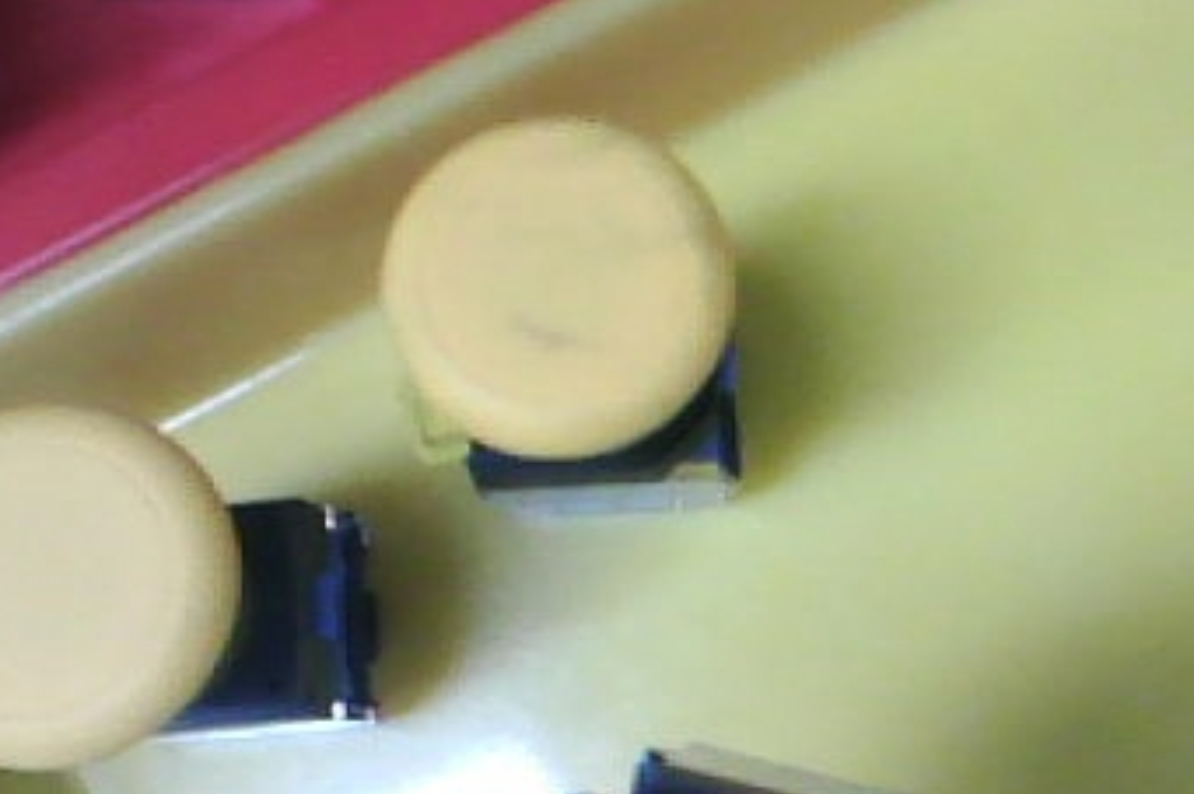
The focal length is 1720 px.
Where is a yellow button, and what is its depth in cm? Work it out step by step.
Position in the image: (50, 582)
Opposite edges: (50, 407), (50, 767)
Apparent size = 767 - 407 = 360 px
Real size ~ 3.7 cm
Distance from the camera = focal length * real size / apparent size = 1720 * 3.7 / 360 = 17.7 cm
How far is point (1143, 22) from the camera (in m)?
0.266
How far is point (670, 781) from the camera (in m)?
0.156
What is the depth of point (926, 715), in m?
0.251
